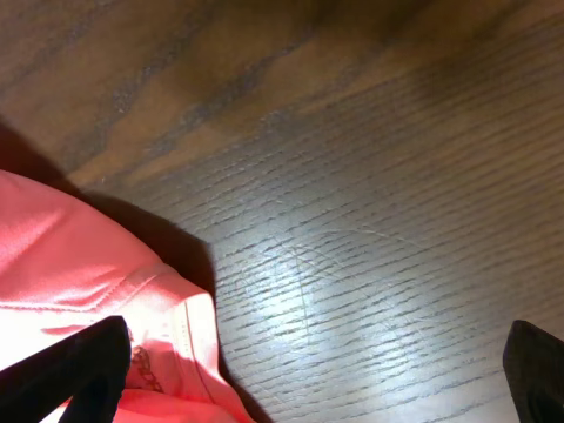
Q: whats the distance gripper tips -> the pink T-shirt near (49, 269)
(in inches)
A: 4.2
